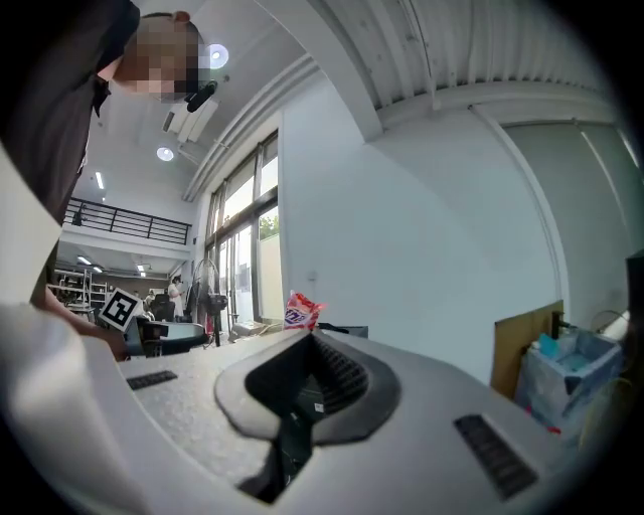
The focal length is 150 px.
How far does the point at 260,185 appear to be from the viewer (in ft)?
8.888

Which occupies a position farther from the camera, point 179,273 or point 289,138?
point 179,273

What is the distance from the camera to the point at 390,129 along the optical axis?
107.2 cm

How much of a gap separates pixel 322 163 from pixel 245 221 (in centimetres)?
190.6

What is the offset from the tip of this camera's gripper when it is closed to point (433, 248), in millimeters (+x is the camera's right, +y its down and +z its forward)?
(792, -104, 754)

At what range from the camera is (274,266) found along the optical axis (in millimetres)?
2173

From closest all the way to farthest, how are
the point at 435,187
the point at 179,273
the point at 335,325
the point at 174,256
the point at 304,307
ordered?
1. the point at 304,307
2. the point at 435,187
3. the point at 335,325
4. the point at 174,256
5. the point at 179,273

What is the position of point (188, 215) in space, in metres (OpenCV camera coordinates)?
(-4.549, -1.474, 4.446)

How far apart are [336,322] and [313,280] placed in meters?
0.424

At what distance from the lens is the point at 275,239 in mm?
2241

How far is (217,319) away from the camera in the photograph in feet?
3.862

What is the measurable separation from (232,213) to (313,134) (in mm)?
2561

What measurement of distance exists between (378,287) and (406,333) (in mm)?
381

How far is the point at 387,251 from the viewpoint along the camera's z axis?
1036 millimetres

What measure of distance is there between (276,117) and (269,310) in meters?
3.699

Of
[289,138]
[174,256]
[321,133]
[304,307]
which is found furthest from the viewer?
[174,256]

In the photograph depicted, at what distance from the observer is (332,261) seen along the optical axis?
4.216 feet

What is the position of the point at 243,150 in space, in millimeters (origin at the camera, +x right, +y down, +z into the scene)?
(-1772, -2621, 3086)

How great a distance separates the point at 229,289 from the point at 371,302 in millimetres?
2742

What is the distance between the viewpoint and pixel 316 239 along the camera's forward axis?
1402 mm

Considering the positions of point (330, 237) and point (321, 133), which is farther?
point (321, 133)

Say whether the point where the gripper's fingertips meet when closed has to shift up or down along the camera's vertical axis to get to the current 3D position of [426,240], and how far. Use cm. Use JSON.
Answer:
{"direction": "up", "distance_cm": 15.9}

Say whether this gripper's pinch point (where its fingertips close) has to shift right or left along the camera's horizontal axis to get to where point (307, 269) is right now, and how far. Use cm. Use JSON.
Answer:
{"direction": "left", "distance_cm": 6.6}

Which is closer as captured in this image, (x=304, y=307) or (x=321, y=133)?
(x=304, y=307)

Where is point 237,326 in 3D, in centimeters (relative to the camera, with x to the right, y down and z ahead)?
(-99.6, 90.4, 174.2)

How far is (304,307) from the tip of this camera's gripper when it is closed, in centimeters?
62.4

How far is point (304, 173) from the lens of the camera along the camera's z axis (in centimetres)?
159.8
